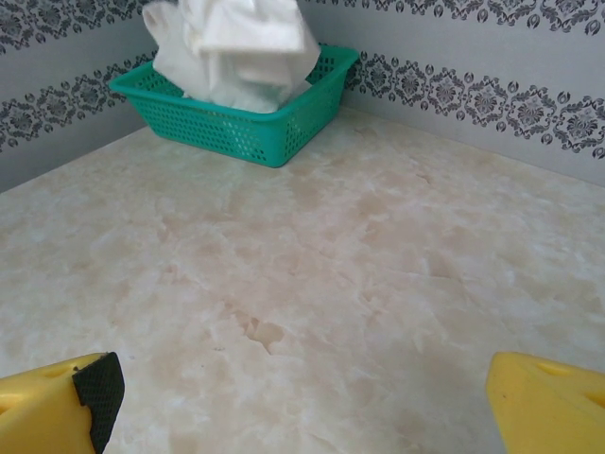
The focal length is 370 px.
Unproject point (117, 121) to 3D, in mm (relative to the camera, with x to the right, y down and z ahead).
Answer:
(-369, -218, 736)

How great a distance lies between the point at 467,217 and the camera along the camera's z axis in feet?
1.479

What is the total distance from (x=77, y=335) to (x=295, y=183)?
0.321m

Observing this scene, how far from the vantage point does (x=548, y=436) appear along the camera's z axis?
0.072 metres

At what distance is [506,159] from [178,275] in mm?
473

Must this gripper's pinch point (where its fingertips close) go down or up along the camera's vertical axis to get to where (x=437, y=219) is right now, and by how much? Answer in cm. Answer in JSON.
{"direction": "up", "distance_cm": 4.9}

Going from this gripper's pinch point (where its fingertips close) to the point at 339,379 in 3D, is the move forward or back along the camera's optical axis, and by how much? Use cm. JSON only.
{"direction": "forward", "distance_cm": 22.6}

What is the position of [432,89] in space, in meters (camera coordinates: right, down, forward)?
(0.196, -0.214, 0.559)

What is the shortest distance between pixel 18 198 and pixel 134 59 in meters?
0.336

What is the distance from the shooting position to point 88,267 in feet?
1.467

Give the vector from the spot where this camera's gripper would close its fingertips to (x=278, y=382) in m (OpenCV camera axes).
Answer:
(-0.022, 0.096, 0.229)

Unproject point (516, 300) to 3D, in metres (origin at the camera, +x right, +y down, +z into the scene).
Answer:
(0.209, 0.068, 0.361)

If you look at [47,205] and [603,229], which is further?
[47,205]

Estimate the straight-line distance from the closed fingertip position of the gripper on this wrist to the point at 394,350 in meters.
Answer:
0.265

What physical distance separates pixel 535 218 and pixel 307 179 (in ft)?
0.965

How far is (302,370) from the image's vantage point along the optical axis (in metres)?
0.328

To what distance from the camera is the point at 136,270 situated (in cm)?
43.6

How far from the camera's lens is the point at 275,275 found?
0.412 metres

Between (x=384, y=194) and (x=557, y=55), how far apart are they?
25.4 cm

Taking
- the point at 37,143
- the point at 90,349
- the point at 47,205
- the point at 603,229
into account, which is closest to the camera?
the point at 90,349

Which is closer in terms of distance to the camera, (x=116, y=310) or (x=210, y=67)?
(x=116, y=310)

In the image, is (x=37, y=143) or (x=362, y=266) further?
(x=37, y=143)

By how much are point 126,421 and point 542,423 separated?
12.95 inches

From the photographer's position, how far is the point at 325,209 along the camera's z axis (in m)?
0.486

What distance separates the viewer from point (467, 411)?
29.0cm

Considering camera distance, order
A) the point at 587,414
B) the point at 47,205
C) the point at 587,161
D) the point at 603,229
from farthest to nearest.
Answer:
the point at 47,205 → the point at 587,161 → the point at 603,229 → the point at 587,414

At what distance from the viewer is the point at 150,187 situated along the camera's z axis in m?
0.559
